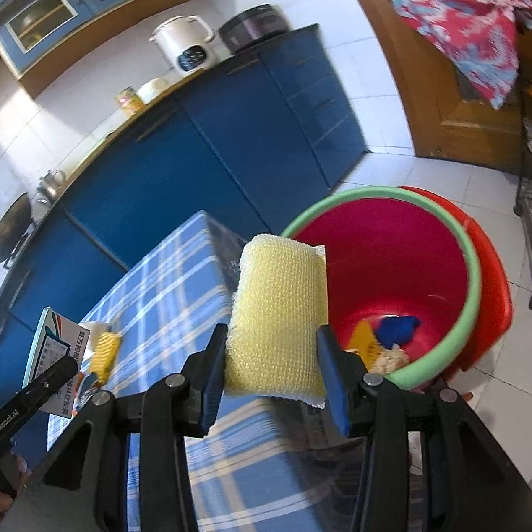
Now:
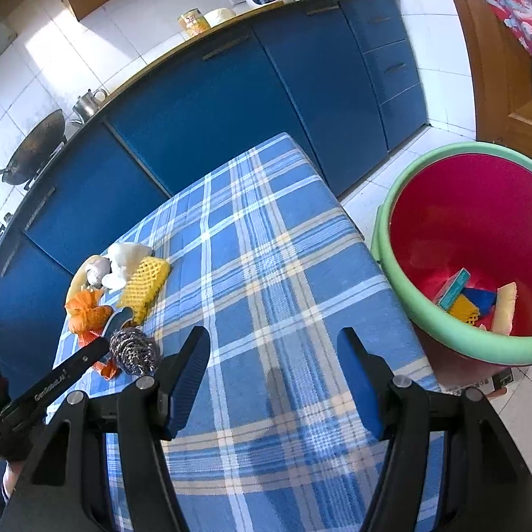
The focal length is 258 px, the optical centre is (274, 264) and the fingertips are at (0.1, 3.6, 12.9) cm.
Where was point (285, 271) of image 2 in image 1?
[184, 340]
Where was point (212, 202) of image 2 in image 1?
[147, 283]
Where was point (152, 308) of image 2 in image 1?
[111, 371]
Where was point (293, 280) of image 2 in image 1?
[187, 346]
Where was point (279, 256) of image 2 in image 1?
[181, 328]
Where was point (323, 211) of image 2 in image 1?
[211, 288]
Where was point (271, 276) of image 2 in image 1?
[176, 344]
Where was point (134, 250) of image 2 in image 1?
[95, 328]
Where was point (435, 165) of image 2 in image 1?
[320, 219]
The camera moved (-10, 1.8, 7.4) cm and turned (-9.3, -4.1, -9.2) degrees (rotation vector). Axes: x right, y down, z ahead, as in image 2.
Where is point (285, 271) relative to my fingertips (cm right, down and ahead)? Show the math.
Same point in image 1: (184, 340)
Lens distortion: too large to triangulate
Estimated depth ≈ 21.4 cm
Right of the camera = (x − centre x) × depth ÷ focal length = (285 − 274) × 21.4 ÷ 258 = 0.9 cm
Down from the camera = (y − centre y) × depth ÷ focal length = (271 − 264) × 21.4 ÷ 258 = 0.6 cm
From the fingertips = (right, down, depth) − fingertips = (0.9, 0.6, 21.4) − (0.1, 3.6, 12.9) = (0.8, -3.0, 8.5) cm
Between the fingers? no
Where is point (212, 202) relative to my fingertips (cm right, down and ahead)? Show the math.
Same point in image 1: (147, 283)
Lens distortion: too large to triangulate
Estimated depth ≈ 34.2 cm
Right of the camera ≈ -8.6 cm
Down from the camera ≈ -8.6 cm
From the fingertips = (right, down, depth) − fingertips = (-8.6, -8.6, 34.2) − (0.1, 3.6, 12.9) = (-8.7, -12.2, 21.3) cm
Between the fingers? no
